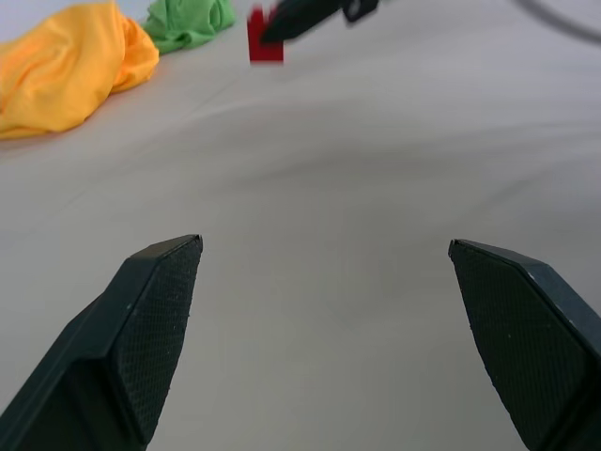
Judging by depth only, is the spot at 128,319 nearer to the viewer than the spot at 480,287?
Yes
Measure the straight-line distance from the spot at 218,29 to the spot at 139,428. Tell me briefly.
Around 73.2 centimeters.
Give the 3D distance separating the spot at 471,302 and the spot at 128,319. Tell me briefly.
Straight line: 7.8 centimeters.
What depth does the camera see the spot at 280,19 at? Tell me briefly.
24.4 centimeters from the camera.
